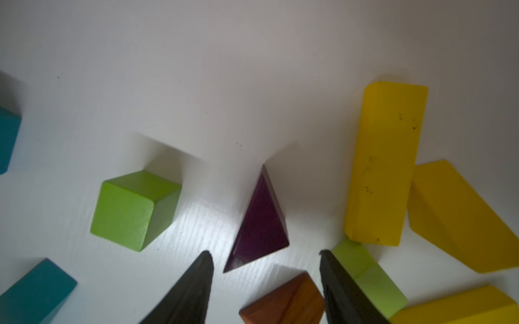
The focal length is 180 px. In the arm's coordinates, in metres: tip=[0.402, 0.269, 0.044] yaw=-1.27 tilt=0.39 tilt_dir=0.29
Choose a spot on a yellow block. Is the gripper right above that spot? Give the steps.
Yellow block: pixel (393, 107)
Where the gripper would land: (264, 251)
Error right in the picture: about 0.078 m
Error up in the picture: about 0.078 m
Picture right, in the arm's axes = (cos(yaw), sin(yaw)) = (cos(-1.27), sin(-1.27)) = (0.296, -0.955)
Picture up, in the arm's axes = (-sin(yaw), cos(yaw)) = (0.955, 0.296)
Move = error right * picture right + error up * picture up = 0.078 * (0.296, -0.955) + 0.078 * (0.955, 0.296) = (0.098, -0.051) m
New position = tip + move = (0.402, 0.269) + (0.098, -0.051) = (0.500, 0.218) m
Length of the move = sqrt(0.098^2 + (-0.051)^2) = 0.110 m
Lined up (within 0.02 m)? 0.110 >= 0.02, so no
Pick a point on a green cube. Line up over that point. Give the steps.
Green cube: pixel (137, 200)
Where the gripper would land: (264, 251)
Error right in the picture: about -0.070 m
Error up in the picture: about 0.029 m
Picture right, in the arm's axes = (cos(yaw), sin(yaw)) = (cos(-1.27), sin(-1.27)) = (0.296, -0.955)
Picture up, in the arm's axes = (-sin(yaw), cos(yaw)) = (0.955, 0.296)
Move = error right * picture right + error up * picture up = -0.070 * (0.296, -0.955) + 0.029 * (0.955, 0.296) = (0.007, 0.075) m
New position = tip + move = (0.402, 0.269) + (0.007, 0.075) = (0.409, 0.344) m
Length of the move = sqrt(0.007^2 + 0.075^2) = 0.075 m
Lined up before the move (within 0.02 m)? 0.075 >= 0.02, so no
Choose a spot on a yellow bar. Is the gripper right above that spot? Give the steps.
Yellow bar: pixel (480, 306)
Where the gripper would land: (264, 251)
Error right in the picture: about 0.145 m
Error up in the picture: about -0.043 m
Picture right, in the arm's axes = (cos(yaw), sin(yaw)) = (cos(-1.27), sin(-1.27)) = (0.296, -0.955)
Picture up, in the arm's axes = (-sin(yaw), cos(yaw)) = (0.955, 0.296)
Move = error right * picture right + error up * picture up = 0.145 * (0.296, -0.955) + (-0.043) * (0.955, 0.296) = (0.002, -0.151) m
New position = tip + move = (0.402, 0.269) + (0.002, -0.151) = (0.404, 0.118) m
Length of the move = sqrt(0.002^2 + (-0.151)^2) = 0.151 m
Lined up (within 0.02 m)? 0.151 >= 0.02, so no
